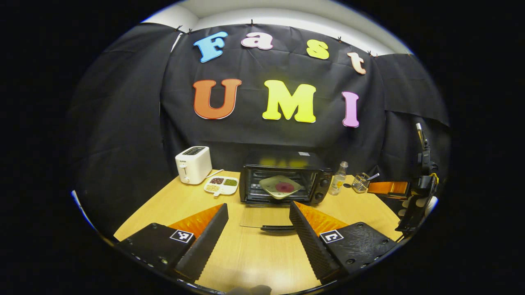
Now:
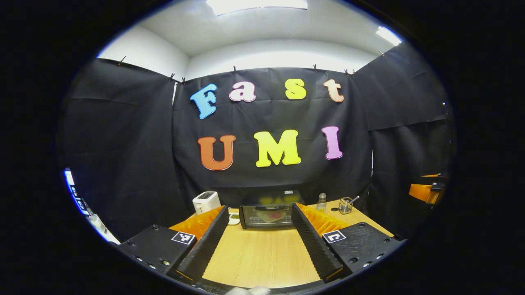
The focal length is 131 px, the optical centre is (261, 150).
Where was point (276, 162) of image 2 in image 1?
[287, 116]
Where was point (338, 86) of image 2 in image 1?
[361, 60]
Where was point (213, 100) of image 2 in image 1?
[221, 45]
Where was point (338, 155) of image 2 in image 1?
[355, 125]
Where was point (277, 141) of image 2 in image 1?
[291, 94]
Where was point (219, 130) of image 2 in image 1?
[222, 73]
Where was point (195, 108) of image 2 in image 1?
[197, 53]
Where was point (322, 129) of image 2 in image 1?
[342, 93]
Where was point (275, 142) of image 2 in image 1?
[289, 94]
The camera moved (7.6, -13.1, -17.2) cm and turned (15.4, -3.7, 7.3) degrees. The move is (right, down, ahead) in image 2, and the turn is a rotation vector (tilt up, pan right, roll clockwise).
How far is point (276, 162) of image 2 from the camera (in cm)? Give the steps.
Same point in image 1: (287, 116)
Lens distortion: too large to triangulate
Depth ≈ 95.1 cm
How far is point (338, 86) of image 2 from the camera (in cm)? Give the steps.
Same point in image 1: (361, 60)
Lens distortion: too large to triangulate
Depth ≈ 93.6 cm
